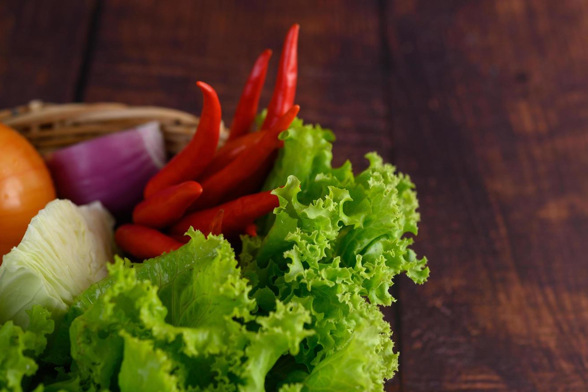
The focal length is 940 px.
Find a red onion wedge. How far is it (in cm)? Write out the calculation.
Pixel: (109, 167)
Opposite edges: (55, 185), (163, 150)
Size in the image = √((163 - 55)² + (185 - 150)²) = 114 px
Real size ≈ 5.8 cm
Distance = focal length · real size / size in the image = 940 · 5.8 / 114 = 47.8 cm
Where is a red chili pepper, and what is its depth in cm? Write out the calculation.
Pixel: (194, 149)
Opposite edges: (147, 197), (217, 96)
Size in the image = √((217 - 147)² + (197 - 96)²) = 123 px
Real size ≈ 5.8 cm
Distance = focal length · real size / size in the image = 940 · 5.8 / 123 = 44.3 cm
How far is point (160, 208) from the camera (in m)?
0.439
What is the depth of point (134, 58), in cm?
59.2
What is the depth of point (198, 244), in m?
0.383
